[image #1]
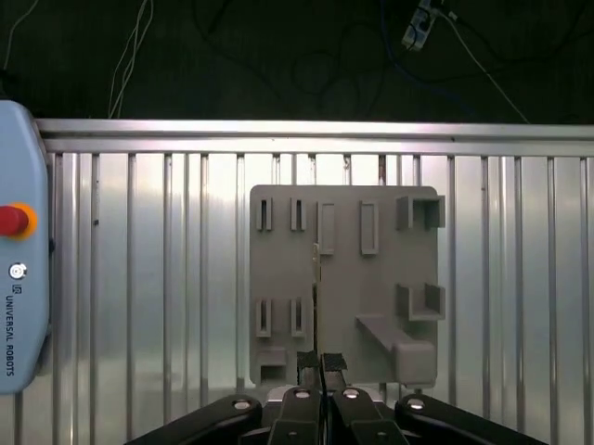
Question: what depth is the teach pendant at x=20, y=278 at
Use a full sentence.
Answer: Along the camera's viewing axis, the teach pendant at x=20, y=278 is 0.363 m out.

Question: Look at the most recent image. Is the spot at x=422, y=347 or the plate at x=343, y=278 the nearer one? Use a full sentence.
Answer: Comparing how far the spot at x=422, y=347 and the plate at x=343, y=278 are from the camera, the nearer is the spot at x=422, y=347.

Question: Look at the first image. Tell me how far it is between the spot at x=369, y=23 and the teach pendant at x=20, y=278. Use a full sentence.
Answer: The Euclidean distance from the spot at x=369, y=23 to the teach pendant at x=20, y=278 measures 1.280 m.

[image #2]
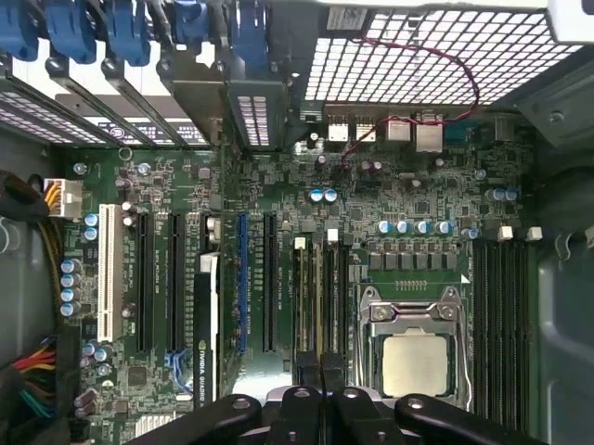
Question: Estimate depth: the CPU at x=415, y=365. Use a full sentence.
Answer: The camera sees the CPU at x=415, y=365 at a depth of 0.242 m.

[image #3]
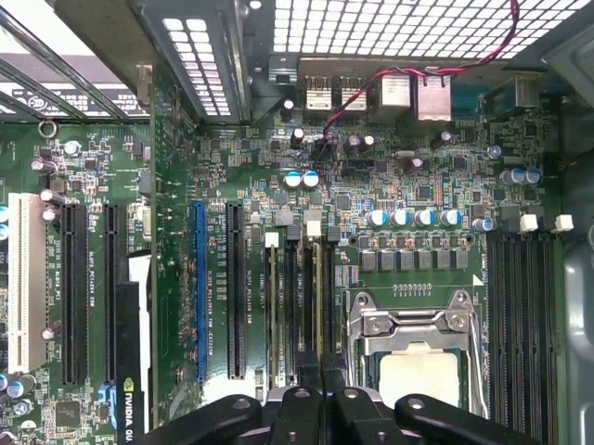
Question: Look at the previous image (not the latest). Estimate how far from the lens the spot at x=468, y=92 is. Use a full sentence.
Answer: The z-distance from the camera to the spot at x=468, y=92 is 0.198 m.

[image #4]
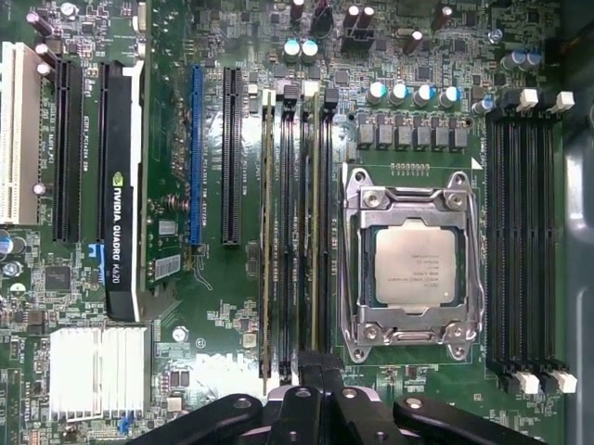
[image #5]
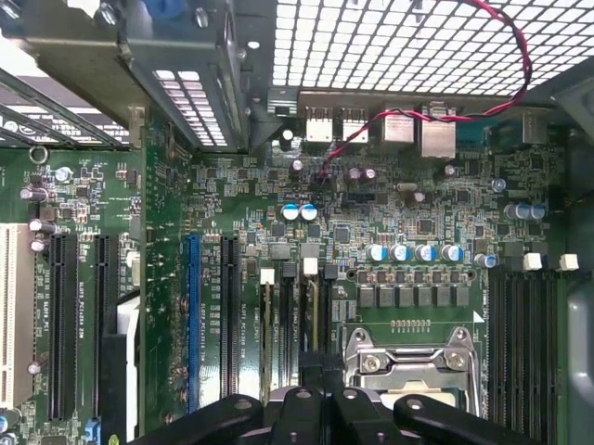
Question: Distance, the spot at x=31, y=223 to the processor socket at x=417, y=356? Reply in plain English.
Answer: Straight-line distance, the spot at x=31, y=223 to the processor socket at x=417, y=356: 0.202 m.

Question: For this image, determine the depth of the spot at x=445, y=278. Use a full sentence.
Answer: The spot at x=445, y=278 appears at a camera distance of 0.198 m.

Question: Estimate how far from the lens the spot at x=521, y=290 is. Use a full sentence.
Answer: The z-distance from the camera to the spot at x=521, y=290 is 0.199 m.

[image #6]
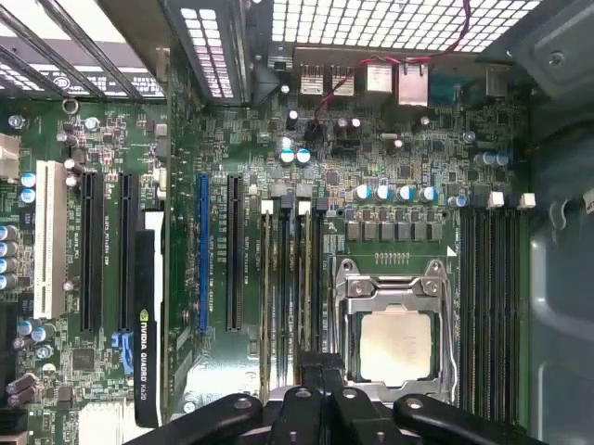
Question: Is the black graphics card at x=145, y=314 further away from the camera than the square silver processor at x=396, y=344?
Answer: no

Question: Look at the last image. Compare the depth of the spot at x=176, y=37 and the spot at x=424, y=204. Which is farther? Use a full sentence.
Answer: Of the spot at x=176, y=37 and the spot at x=424, y=204, the one farther from the camera is the spot at x=424, y=204.

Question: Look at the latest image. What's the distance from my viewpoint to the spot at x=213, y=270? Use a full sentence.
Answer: From the look of it, the spot at x=213, y=270 is 0.218 m from the camera.

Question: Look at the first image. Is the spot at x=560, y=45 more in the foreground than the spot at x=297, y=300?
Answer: no

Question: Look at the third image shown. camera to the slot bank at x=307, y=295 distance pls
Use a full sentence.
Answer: The camera sees the slot bank at x=307, y=295 at a depth of 0.196 m.

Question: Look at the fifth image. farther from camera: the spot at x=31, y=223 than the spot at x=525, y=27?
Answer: yes

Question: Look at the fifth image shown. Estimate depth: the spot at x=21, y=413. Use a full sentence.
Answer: The distance between the lens and the spot at x=21, y=413 is 0.180 m.

